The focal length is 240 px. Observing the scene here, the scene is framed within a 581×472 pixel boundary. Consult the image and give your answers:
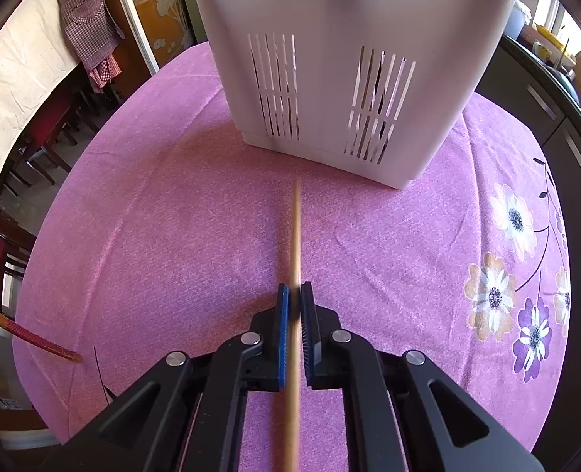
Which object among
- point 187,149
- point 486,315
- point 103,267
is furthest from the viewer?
point 187,149

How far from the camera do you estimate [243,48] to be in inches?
3.52

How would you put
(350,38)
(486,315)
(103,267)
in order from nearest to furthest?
(350,38)
(486,315)
(103,267)

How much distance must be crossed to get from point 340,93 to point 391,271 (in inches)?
4.08

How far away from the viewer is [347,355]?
2.86 inches

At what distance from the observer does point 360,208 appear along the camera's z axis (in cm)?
15.0

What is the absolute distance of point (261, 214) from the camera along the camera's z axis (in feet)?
0.496

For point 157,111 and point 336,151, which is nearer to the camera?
point 336,151

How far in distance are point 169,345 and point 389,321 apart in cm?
13.2

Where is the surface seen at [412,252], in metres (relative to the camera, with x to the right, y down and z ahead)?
(0.077, 0.010, 0.137)

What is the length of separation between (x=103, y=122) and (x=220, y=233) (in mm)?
2181

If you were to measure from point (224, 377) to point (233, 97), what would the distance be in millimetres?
147

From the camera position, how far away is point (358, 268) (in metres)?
0.135

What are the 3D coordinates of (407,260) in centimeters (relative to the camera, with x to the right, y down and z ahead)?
(7.3, 1.5, 13.5)

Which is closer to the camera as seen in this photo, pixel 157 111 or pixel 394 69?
pixel 394 69

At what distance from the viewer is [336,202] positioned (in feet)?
0.498

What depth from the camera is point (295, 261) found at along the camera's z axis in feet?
0.440

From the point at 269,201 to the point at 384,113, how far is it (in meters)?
0.090

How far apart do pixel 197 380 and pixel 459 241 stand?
0.567ft

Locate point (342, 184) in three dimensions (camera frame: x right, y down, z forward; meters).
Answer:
(0.036, -0.035, 0.157)

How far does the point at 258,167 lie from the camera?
16.6 cm

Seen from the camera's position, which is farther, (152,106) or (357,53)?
(152,106)

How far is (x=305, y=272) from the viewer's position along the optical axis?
13.5 cm
